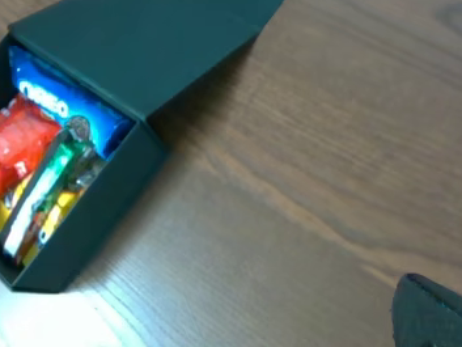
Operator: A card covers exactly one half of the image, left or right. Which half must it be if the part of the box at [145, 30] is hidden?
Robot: Left
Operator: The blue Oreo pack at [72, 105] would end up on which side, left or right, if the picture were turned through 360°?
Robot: Left
